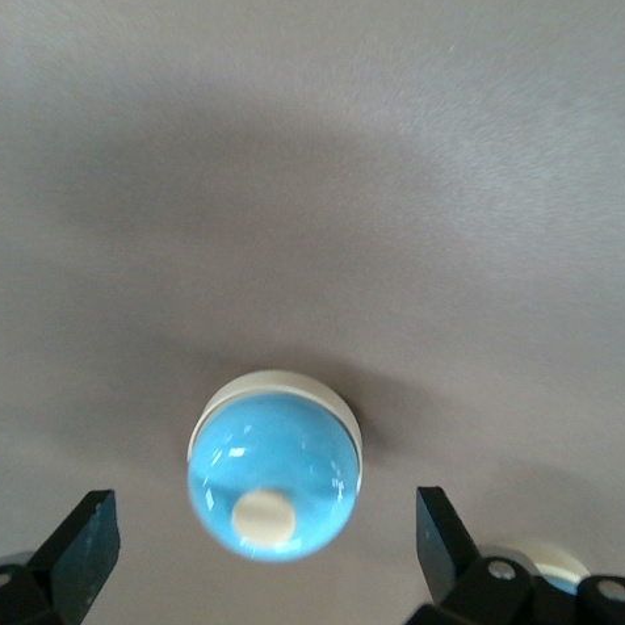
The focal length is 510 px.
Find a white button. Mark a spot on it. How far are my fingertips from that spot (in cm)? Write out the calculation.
Where the fingertips would meet: at (266, 496), depth ≈ 16.4 cm
White button: at (265, 514), depth ≈ 15.0 cm
Ahead = object depth - fingertip depth = 15.0 - 16.4 = -1.4 cm
Right of the fingertips ≈ 0.1 cm
Down from the fingertips ≈ 0.0 cm
Total distance = √(ahead² + right² + down²) = √((-1.4)² + 0.1² + 0.0²) = 1.4 cm
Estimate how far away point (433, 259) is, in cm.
16.7
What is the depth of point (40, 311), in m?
0.183
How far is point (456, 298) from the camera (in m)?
0.170
